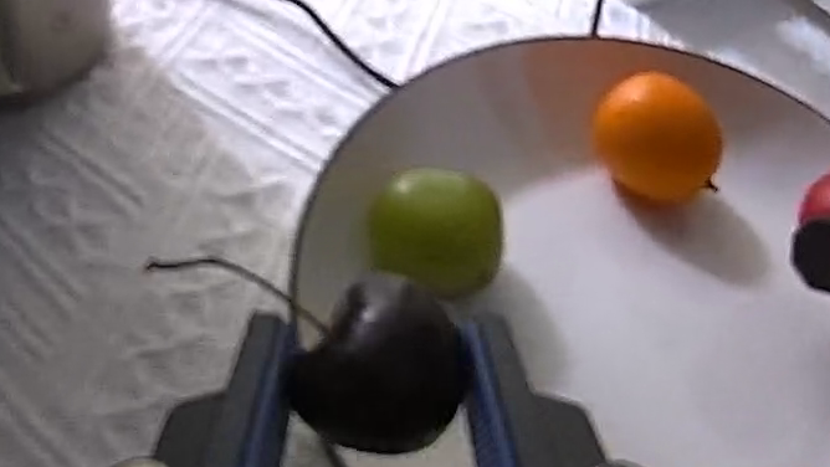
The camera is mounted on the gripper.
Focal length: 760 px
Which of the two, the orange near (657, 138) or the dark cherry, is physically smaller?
the dark cherry
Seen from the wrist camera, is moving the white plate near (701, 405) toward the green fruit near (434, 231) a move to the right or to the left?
left
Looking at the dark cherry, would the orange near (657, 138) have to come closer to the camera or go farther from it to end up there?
closer
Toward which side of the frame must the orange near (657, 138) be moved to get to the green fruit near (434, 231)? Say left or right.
left
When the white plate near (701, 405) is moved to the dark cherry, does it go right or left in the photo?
left
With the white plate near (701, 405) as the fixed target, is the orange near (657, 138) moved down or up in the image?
down
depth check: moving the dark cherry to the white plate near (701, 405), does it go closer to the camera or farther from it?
farther
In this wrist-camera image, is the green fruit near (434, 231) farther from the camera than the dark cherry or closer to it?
farther
